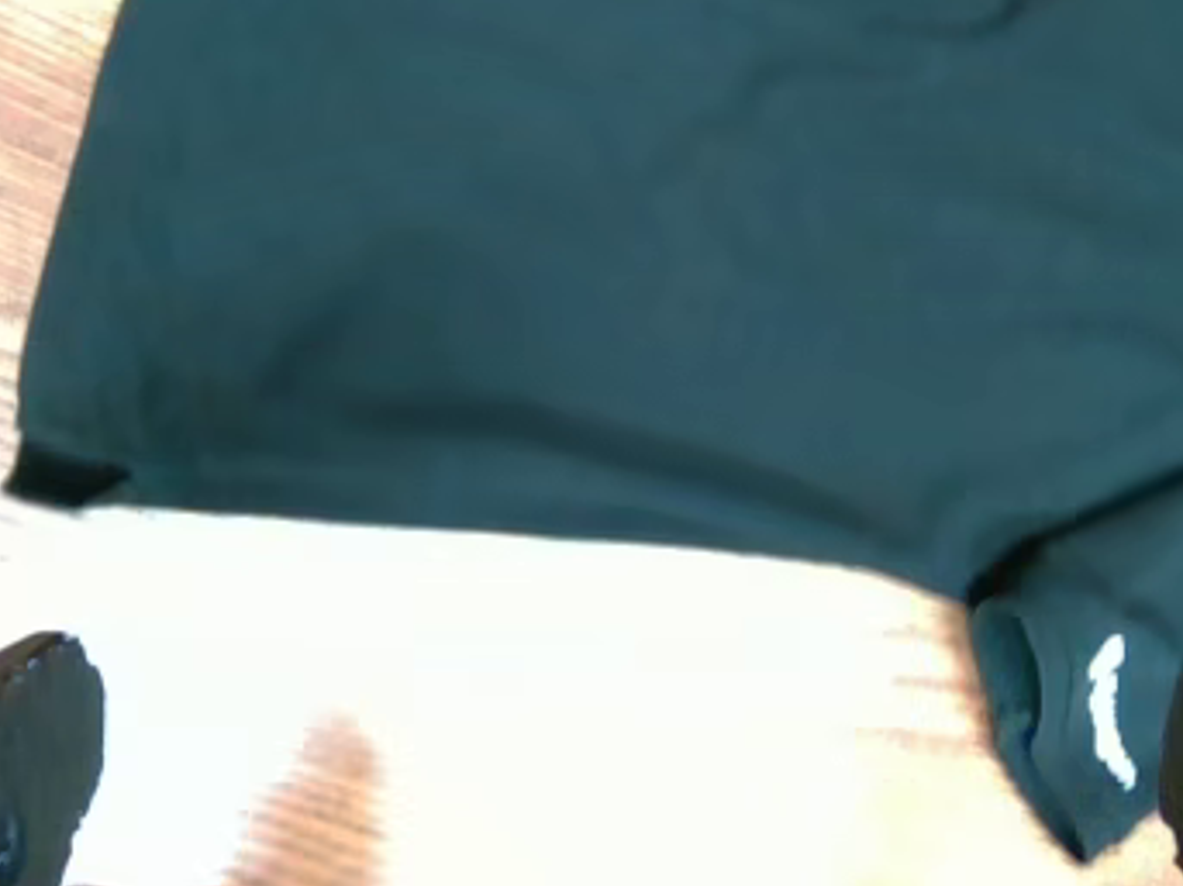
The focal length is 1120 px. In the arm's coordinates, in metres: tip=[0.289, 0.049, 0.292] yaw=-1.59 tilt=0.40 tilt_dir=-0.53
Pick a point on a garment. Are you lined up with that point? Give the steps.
Garment: pixel (905, 129)
Where the gripper would land: (457, 307)
Gap right in the picture ~ 0.163 m
Gap up in the picture ~ 0.064 m
Picture right, in the arm's axes = (cos(yaw), sin(yaw)) = (cos(-1.59), sin(-1.59)) = (-0.019, -1.000)
Picture up, in the arm's axes = (-sin(yaw), cos(yaw)) = (1.000, -0.019)
Move = gap right * picture right + gap up * picture up = 0.163 * (-0.019, -1.000) + 0.064 * (1.000, -0.019) = (0.061, -0.164) m
New position = tip + move = (0.289, 0.049) + (0.061, -0.164) = (0.350, -0.115) m
Distance to move = sqrt(0.061**2 + (-0.164)**2) = 0.175 m
Lined up (within 0.02 m)? 0.175 >= 0.02, so no
